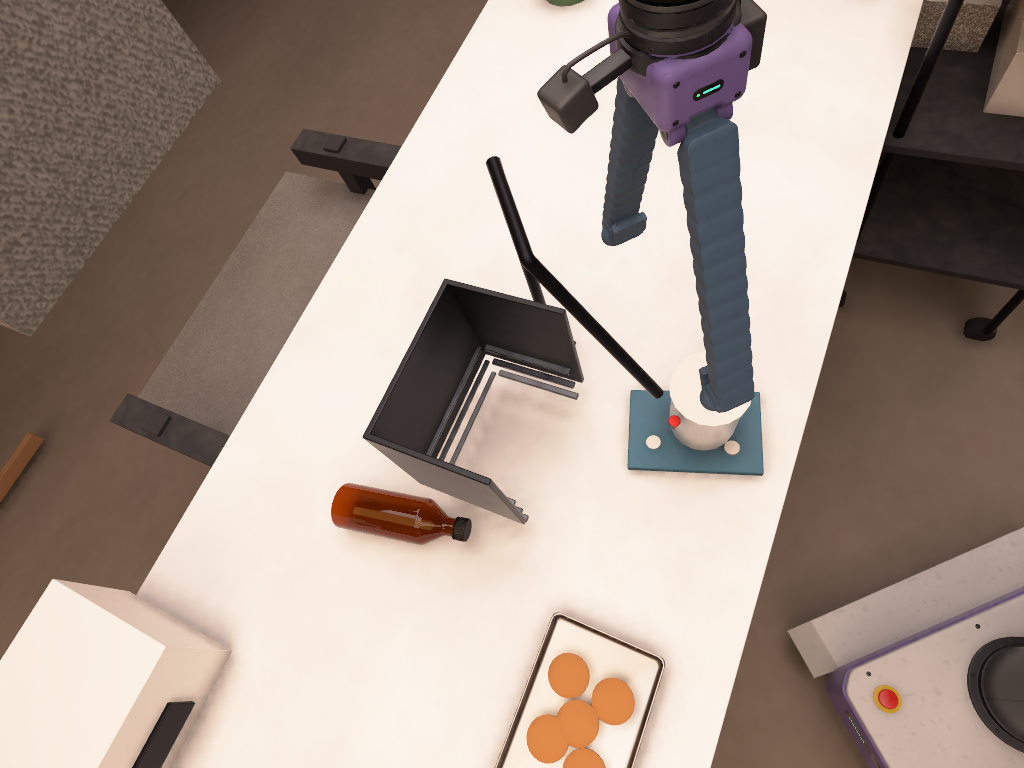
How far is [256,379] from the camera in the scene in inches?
51.64

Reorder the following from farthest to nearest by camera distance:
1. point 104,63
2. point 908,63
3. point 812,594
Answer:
point 812,594, point 908,63, point 104,63

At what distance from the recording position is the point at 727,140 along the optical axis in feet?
1.263

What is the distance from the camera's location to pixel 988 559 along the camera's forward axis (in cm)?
133.7

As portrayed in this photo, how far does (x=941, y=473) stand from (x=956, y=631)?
1.540 ft

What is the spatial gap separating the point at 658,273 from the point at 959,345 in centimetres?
114.6

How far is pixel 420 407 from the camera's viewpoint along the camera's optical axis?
0.798m

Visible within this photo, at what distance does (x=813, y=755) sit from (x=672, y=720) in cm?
86.4

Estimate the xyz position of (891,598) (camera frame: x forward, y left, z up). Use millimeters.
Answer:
(1346, -810, -458)

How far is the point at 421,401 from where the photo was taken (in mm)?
796

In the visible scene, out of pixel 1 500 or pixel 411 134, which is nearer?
pixel 411 134

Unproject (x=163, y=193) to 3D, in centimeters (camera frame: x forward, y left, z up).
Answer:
(262.0, 144.8, 79.1)

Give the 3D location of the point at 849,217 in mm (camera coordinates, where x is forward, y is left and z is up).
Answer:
(986, -528, 260)

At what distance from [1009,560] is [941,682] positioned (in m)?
0.342

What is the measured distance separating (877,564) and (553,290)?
1326mm

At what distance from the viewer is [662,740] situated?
2.465 feet

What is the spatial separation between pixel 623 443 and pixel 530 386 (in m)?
0.171

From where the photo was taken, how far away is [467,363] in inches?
34.96

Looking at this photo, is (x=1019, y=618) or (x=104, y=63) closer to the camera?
(x=104, y=63)

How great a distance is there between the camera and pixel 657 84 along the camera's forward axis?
352 mm

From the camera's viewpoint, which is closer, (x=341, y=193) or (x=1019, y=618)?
(x=1019, y=618)

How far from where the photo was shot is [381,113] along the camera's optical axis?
8.318 feet

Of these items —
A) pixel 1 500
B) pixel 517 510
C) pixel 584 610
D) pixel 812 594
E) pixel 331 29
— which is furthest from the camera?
pixel 331 29
